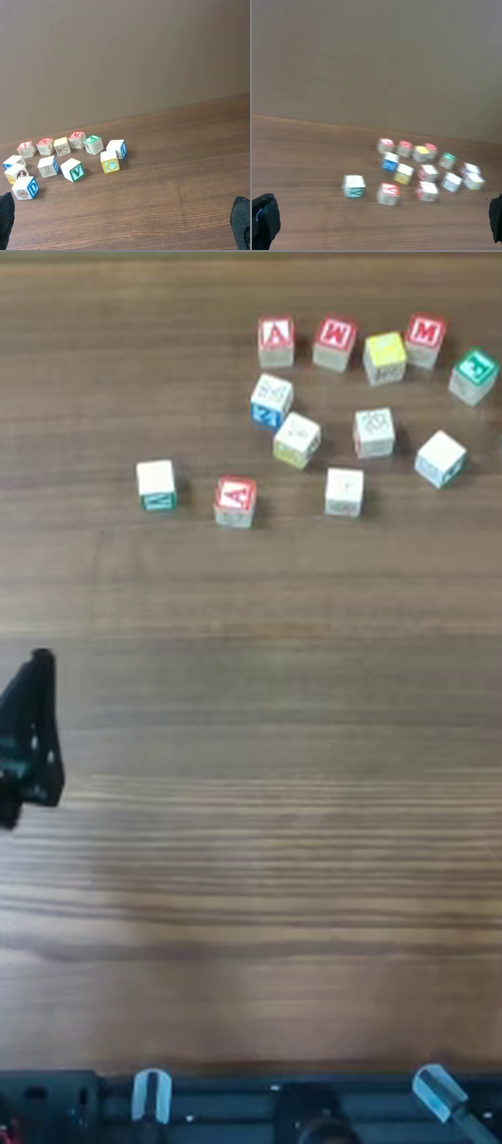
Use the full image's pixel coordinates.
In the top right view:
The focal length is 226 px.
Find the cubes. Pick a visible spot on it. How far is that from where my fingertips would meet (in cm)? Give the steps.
Where the fingertips would meet: pixel (386, 205), depth ~ 9.5 cm
Cubes: pixel (422, 170), depth ~ 54.0 cm
Forward = object depth - fingertip depth = 54.0 - 9.5 = 44.5 cm
Right of the fingertips ~ 8.2 cm
Down from the fingertips ~ 7.4 cm
Distance = sqrt(forward**2 + right**2 + down**2) = sqrt(44.5**2 + 8.2**2 + 7.4**2) = 45.9 cm
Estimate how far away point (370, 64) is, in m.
0.57
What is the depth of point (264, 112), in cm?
57.3
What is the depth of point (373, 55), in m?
0.56
